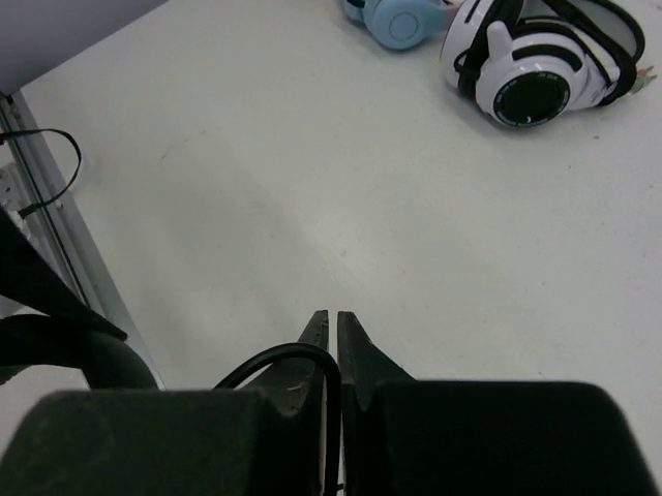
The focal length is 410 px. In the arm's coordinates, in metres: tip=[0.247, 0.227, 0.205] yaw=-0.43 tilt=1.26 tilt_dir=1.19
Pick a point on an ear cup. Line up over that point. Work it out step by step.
Ear cup: at (396, 21)
Spot straight below the gripper: (371, 381)
Error right in the image ≈ 0.048 m
Error up in the image ≈ 0.375 m
Image right, in the arm's axes = (cos(yaw), sin(yaw)) = (cos(-0.43), sin(-0.43)) = (0.909, -0.417)
Image up, in the arm's axes = (-sin(yaw), cos(yaw)) = (0.417, 0.909)
Move = error right * image right + error up * image up = 0.048 * (0.909, -0.417) + 0.375 * (0.417, 0.909) = (0.200, 0.321) m
Target = tip + move = (0.247, 0.227) + (0.200, 0.321) = (0.447, 0.548) m
Length of the move = sqrt(0.200^2 + 0.321^2) = 0.378 m
Lined up before moving (within 0.02 m)? 0.378 >= 0.02, so no
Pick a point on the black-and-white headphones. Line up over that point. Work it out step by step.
Black-and-white headphones: at (530, 66)
Spot straight below the gripper: (371, 381)
Error right in the image ≈ 0.157 m
Error up in the image ≈ 0.251 m
Image right, in the arm's axes = (cos(yaw), sin(yaw)) = (cos(-0.43), sin(-0.43)) = (0.909, -0.417)
Image up, in the arm's axes = (-sin(yaw), cos(yaw)) = (0.417, 0.909)
Move = error right * image right + error up * image up = 0.157 * (0.909, -0.417) + 0.251 * (0.417, 0.909) = (0.247, 0.163) m
Target = tip + move = (0.247, 0.227) + (0.247, 0.163) = (0.494, 0.390) m
Length of the move = sqrt(0.247^2 + 0.163^2) = 0.296 m
Lined up before moving (within 0.02 m)? 0.296 >= 0.02, so no
